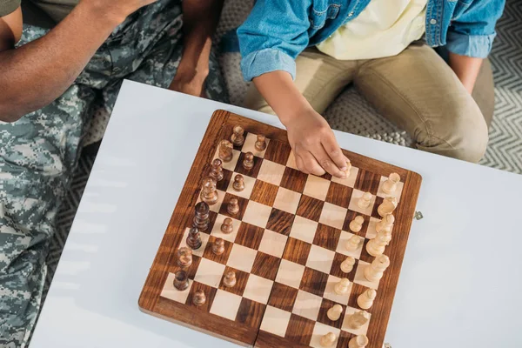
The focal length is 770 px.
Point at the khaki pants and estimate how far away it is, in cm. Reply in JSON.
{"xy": [404, 97], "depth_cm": 136.7}
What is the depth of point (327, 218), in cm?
109.8
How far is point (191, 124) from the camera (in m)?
1.17
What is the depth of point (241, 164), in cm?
111.8
